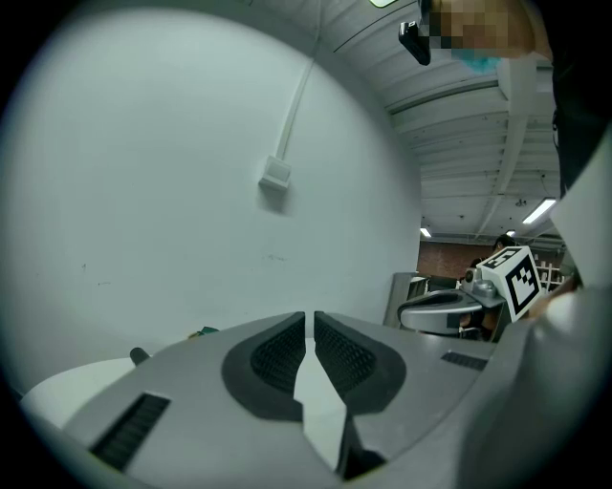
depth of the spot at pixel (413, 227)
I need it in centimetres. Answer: Roughly 136.2cm
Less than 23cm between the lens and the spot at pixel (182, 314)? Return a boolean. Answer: False
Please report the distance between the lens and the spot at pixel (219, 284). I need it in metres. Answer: Roughly 0.365m
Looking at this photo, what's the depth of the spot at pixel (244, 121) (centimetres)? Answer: Roughly 36.2cm
